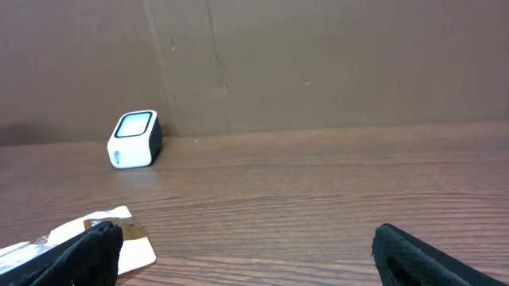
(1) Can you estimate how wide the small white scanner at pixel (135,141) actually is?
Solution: 117 mm
